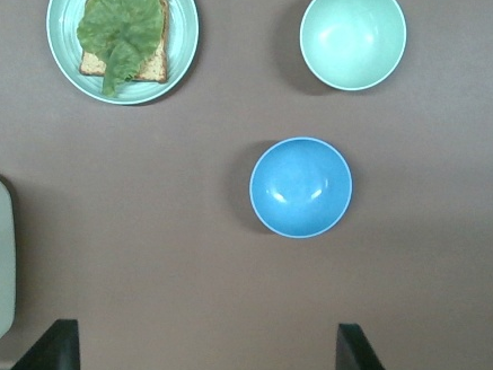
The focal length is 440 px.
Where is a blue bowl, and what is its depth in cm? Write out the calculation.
Location: (300, 188)
Opposite edges: (249, 187), (352, 187)
Size in pixels = 352 - 249 = 103 px
Actual size: about 13.7 cm
Depth = focal length * actual size / size in pixels = 440 * 13.7 / 103 = 58.5 cm
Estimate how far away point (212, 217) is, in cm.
63.7
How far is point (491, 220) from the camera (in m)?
0.64
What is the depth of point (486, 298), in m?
0.66
